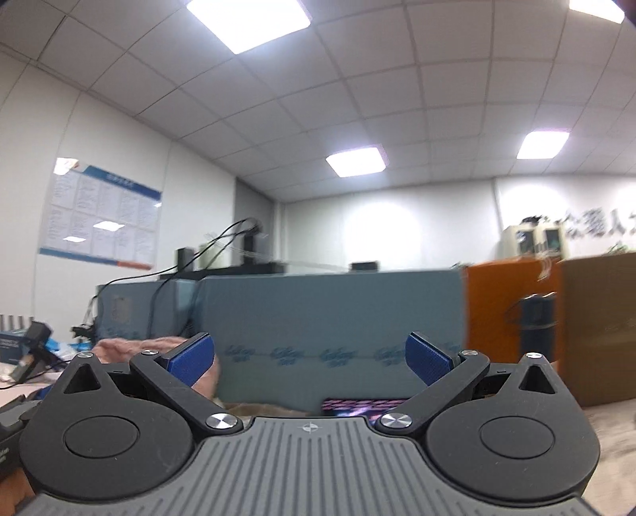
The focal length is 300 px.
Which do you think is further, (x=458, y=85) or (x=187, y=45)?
(x=458, y=85)

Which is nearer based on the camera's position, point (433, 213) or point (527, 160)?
point (527, 160)

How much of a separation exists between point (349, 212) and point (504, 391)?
4.58 metres

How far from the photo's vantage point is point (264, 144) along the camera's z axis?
3.21 metres

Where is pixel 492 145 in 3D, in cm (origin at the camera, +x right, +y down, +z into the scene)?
(201.8, -148.9, 285.2)

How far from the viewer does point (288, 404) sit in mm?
477

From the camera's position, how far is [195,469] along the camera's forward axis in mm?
41

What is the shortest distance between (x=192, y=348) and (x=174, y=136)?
3648 millimetres

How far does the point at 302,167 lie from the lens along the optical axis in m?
3.80

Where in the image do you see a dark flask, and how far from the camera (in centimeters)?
[536, 325], 35.4 centimeters

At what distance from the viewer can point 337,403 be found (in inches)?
17.61

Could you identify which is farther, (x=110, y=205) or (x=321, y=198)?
(x=321, y=198)

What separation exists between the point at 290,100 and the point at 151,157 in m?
1.68

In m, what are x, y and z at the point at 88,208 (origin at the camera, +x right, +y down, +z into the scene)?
(-2.220, -0.603, 2.132)

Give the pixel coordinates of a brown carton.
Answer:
(600,325)

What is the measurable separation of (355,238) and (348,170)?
107.0 cm

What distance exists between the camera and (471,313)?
0.47m

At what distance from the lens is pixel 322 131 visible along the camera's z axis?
2951mm

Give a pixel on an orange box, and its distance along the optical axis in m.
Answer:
[512, 302], 0.427 m

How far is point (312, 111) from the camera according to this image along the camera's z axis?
8.524 ft
